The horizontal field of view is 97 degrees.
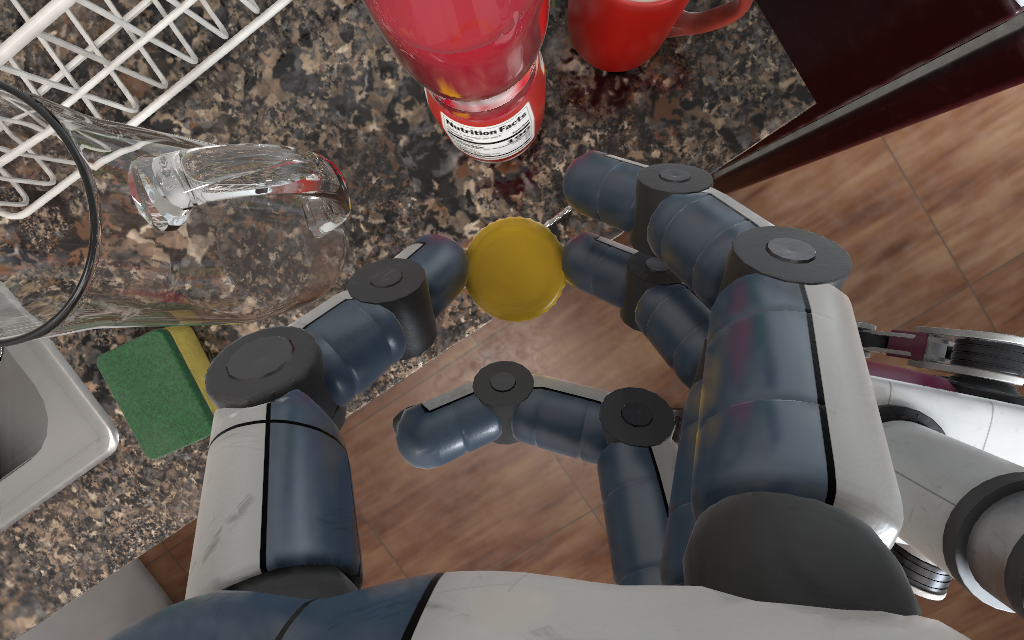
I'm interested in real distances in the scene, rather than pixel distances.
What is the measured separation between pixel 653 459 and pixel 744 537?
0.190 ft

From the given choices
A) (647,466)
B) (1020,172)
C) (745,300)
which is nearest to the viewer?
(745,300)

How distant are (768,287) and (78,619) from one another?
1875 millimetres

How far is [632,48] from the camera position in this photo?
0.303 meters

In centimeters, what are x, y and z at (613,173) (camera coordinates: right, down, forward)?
(2.4, -3.4, 10.5)

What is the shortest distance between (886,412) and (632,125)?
2.213ft

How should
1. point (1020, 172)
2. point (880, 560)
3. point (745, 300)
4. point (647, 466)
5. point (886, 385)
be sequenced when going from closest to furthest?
point (880, 560)
point (745, 300)
point (647, 466)
point (886, 385)
point (1020, 172)

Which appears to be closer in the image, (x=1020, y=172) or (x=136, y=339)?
(x=136, y=339)

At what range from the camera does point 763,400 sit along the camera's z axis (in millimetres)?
51

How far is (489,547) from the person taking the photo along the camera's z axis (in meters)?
1.375

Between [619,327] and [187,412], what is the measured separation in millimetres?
1076

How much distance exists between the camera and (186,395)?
360 millimetres

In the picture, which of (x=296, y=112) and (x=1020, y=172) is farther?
(x=1020, y=172)

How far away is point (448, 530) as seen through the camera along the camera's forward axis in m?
1.376

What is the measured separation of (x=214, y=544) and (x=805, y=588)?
2.78 inches

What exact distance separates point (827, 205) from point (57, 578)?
159.3 cm

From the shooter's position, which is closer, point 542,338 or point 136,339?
point 136,339

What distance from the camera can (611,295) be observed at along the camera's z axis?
0.119 metres

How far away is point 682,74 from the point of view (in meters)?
0.343

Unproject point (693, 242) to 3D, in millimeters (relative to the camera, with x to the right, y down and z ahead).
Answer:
(34, -15, 85)

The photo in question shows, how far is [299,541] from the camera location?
2.48 inches

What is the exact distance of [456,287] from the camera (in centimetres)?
12.6

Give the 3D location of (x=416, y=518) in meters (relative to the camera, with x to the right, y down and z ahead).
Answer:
(-0.291, 0.605, 1.376)
